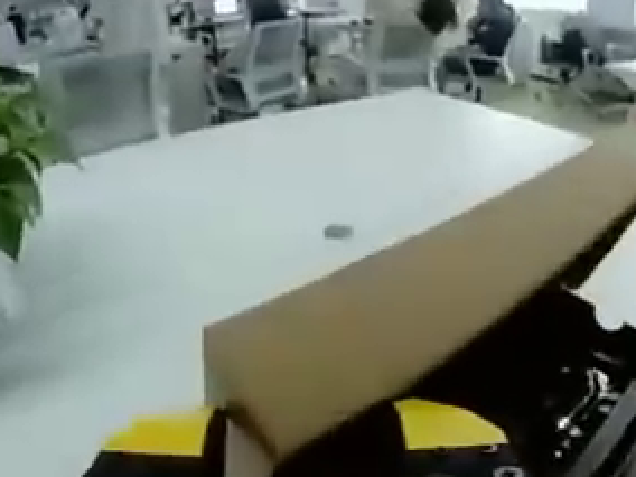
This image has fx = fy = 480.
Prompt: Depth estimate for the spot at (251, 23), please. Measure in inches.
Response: roughly 105.3 in

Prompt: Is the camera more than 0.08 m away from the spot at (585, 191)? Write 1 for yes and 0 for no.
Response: 1

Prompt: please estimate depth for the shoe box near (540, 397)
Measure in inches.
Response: roughly 11.4 in

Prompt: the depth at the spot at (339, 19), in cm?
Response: roughly 395.7 cm

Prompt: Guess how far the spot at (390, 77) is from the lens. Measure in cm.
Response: roughly 291.9 cm

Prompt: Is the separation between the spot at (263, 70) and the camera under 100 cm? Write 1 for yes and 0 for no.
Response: 0

